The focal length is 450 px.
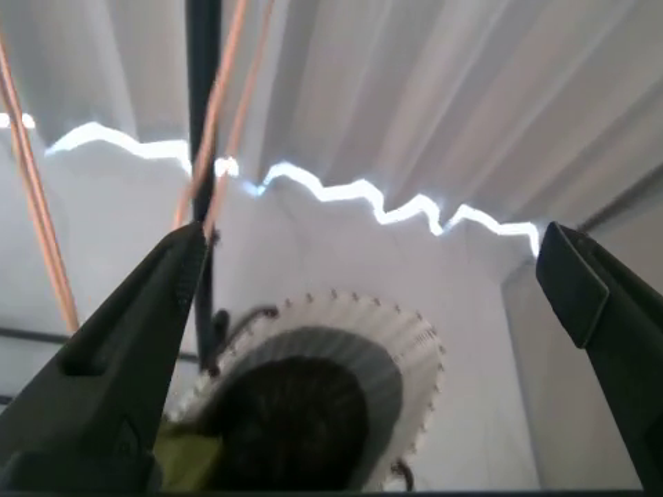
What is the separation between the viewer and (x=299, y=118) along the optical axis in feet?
3.832

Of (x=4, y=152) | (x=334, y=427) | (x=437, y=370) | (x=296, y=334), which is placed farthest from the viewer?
(x=4, y=152)

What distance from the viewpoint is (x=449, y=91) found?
1014 millimetres

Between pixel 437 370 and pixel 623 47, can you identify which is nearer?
pixel 437 370

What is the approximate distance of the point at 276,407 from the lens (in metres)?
1.056

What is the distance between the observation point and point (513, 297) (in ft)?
4.494

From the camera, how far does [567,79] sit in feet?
3.249

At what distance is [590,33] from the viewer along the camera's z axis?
89.8 cm

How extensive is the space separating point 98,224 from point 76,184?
0.143 meters

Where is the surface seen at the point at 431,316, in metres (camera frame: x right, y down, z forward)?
(0.292, 0.199, 1.301)

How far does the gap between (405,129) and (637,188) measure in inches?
27.79

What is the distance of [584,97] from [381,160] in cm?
53.4

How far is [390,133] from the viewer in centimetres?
119.2

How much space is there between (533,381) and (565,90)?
767 millimetres

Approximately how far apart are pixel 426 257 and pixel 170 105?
855mm

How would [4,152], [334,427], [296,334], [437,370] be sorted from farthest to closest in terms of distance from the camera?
[4,152] > [334,427] > [296,334] > [437,370]

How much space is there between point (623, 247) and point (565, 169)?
29.3 centimetres

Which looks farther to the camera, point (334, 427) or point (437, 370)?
point (334, 427)

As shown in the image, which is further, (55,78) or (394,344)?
(55,78)

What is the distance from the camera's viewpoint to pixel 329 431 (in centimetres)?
101.1

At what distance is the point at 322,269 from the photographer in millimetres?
1289

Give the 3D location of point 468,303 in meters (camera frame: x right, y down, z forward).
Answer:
(0.418, 0.166, 1.352)

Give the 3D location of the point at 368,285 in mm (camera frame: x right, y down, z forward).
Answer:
(106, 106, 1300)
